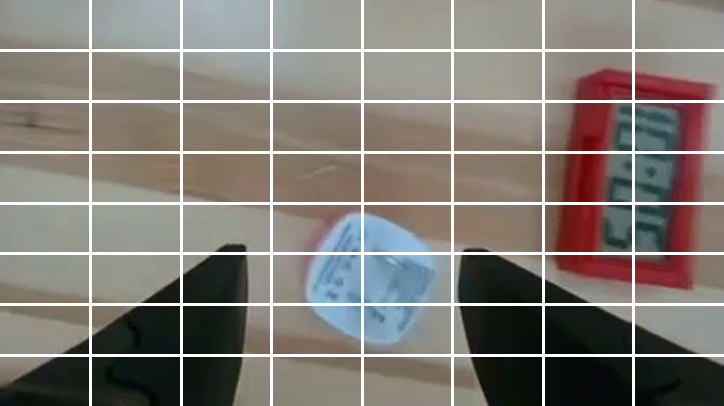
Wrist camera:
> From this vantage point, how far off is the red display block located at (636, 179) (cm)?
Roughly 17.4 centimetres.
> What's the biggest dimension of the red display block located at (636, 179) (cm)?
That's around 6.2 centimetres.
